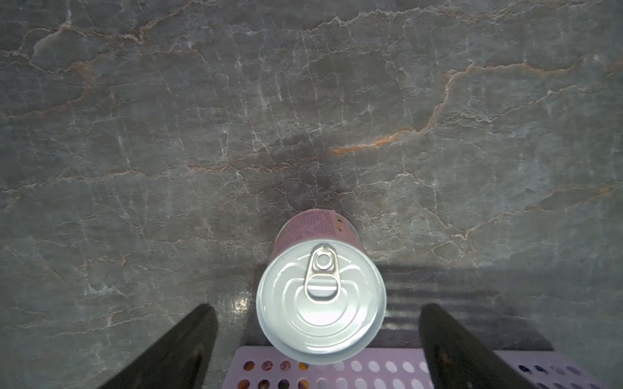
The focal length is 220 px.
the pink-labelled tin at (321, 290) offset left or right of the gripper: Right by 0.004 meters
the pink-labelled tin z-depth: 0.126 meters
